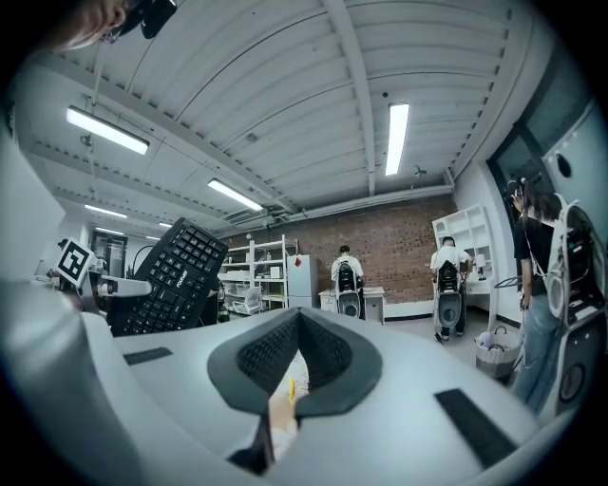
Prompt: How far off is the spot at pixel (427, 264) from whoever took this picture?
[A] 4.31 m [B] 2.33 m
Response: [B] 2.33 m

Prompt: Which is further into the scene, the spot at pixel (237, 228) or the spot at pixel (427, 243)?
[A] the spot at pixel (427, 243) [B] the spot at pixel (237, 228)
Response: [B] the spot at pixel (237, 228)

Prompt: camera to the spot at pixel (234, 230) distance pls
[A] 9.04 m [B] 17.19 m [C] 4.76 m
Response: [C] 4.76 m

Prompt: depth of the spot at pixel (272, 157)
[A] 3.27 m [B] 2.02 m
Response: [B] 2.02 m

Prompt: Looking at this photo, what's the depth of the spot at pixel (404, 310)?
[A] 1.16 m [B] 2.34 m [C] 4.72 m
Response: [B] 2.34 m

